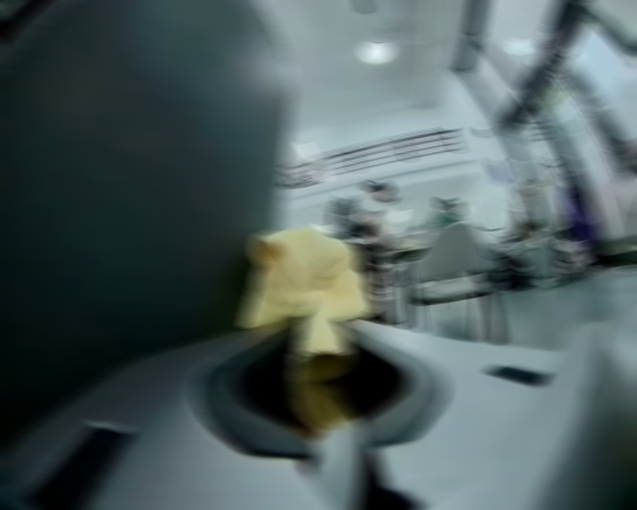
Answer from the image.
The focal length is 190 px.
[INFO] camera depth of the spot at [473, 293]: 99 cm
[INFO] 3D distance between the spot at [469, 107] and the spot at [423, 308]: 410 cm
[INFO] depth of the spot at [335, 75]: 386 cm
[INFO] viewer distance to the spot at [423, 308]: 248 cm
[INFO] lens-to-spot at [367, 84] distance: 410 cm
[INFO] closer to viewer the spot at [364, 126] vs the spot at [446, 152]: The spot at [446, 152]
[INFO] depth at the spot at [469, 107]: 256 cm
